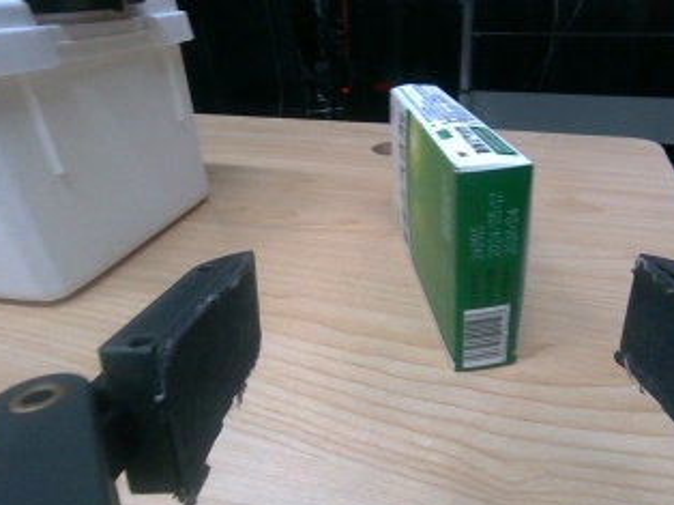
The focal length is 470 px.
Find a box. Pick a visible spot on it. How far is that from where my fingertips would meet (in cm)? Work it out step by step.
Where the fingertips would meet: pixel (431, 284), depth ≈ 11.2 cm
Box: pixel (462, 172), depth ≈ 15.5 cm
Forward = object depth − fingertip depth = 15.5 − 11.2 = 4.3 cm
Right of the fingertips ≈ 1.4 cm
Down from the fingertips ≈ -3.4 cm
Straight-line distance = √(forward² + right² + down²) = √(4.3² + 1.4² + (-3.4)²) = 5.7 cm
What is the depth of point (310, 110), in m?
1.90
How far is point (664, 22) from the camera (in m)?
1.57
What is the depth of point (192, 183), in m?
0.34
